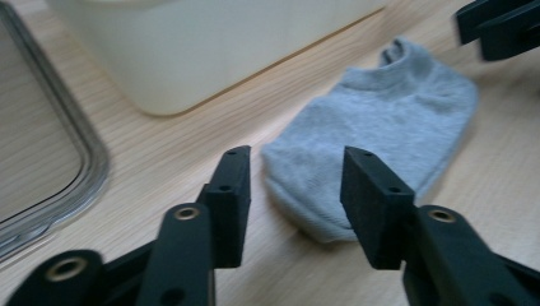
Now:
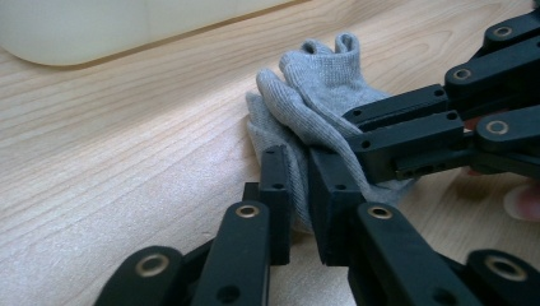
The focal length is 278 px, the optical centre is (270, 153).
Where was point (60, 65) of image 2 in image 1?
[172, 113]
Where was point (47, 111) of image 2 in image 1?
[169, 146]
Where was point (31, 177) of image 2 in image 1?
[169, 190]
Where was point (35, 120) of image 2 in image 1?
[163, 152]
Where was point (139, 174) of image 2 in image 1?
hidden
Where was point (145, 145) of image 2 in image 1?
hidden
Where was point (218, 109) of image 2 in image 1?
[284, 129]
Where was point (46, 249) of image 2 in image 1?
hidden
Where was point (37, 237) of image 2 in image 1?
hidden
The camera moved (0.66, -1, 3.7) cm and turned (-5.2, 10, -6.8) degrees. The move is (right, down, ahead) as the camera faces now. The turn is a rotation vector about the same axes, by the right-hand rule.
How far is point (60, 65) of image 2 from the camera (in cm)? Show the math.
In image 1: (172, 113)
Lens distortion: small
Without the rotation = (172, 113) rotated by (5.2, -10, 6.8) degrees = (118, 67)
Disparity in x = 118 - 60 = 58 px
Pixels from centre = 118 - 270 = -152 px
Depth = (focal length * move right - pixels from centre * move ahead) / disparity = (278 * 0.66 - (-152) * 3.7) / 58 = (183.48 - (-562.4)) / 58 = 745.88 / 58 = 12.9 cm
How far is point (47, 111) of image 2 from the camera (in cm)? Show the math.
In image 1: (169, 146)
Lens distortion: small
Without the rotation = (169, 146) rotated by (5.2, -10, 6.8) degrees = (112, 103)
Disparity in x = 112 - 47 = 65 px
Pixels from centre = 112 - 270 = -158 px
Depth = (focal length * move right - pixels from centre * move ahead) / disparity = (278 * 0.66 - (-158) * 3.7) / 65 = (183.48 - (-584.6)) / 65 = 768.08 / 65 = 11.8 cm
